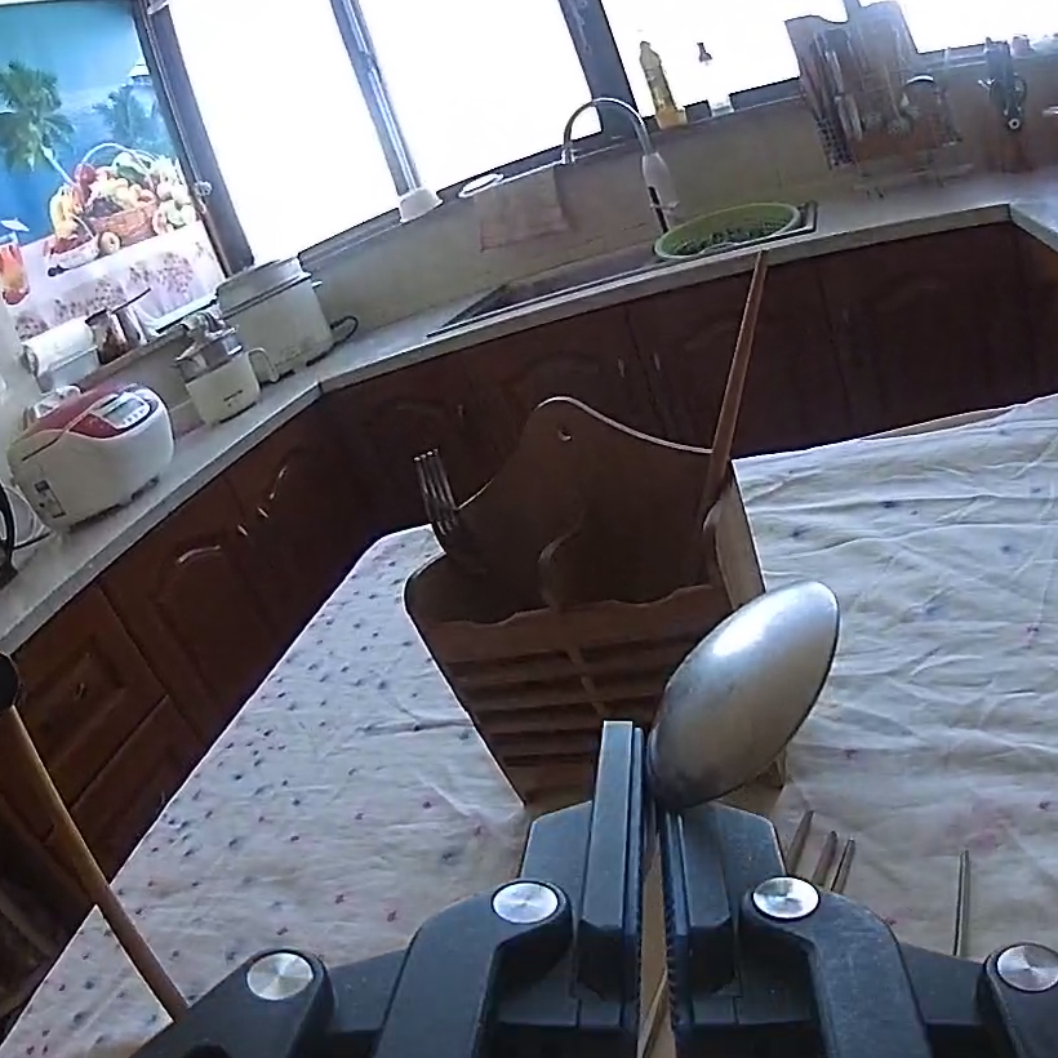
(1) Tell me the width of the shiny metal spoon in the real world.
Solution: 18 mm
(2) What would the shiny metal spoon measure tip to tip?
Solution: 37 mm
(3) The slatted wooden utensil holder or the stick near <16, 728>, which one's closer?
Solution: the stick
